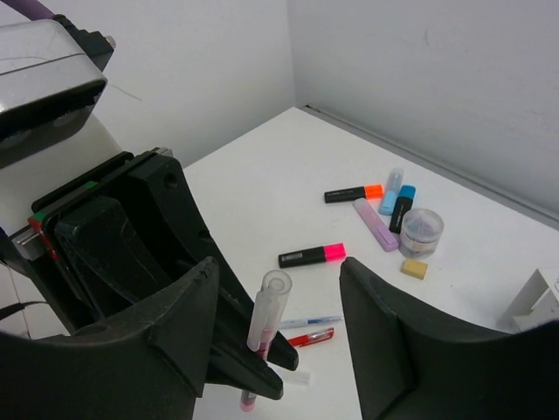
true distance the tape roll at (421, 231) to the eraser at (414, 269) (centimeters) = 5.7
width across the tape roll (centimeters) = 5.4
nearer of the orange highlighter and the red pen = red pen
the tape roll depth (centimeters) = 50.2
